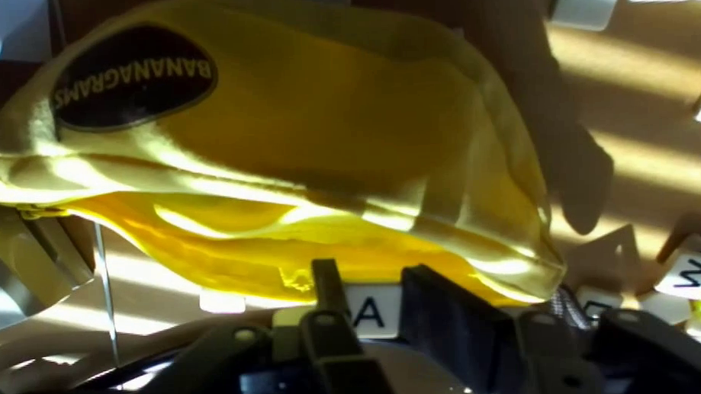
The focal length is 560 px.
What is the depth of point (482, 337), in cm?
12.0
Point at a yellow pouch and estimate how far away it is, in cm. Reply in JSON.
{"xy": [276, 132], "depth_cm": 16.0}
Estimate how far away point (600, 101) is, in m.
0.197
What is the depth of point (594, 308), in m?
0.235
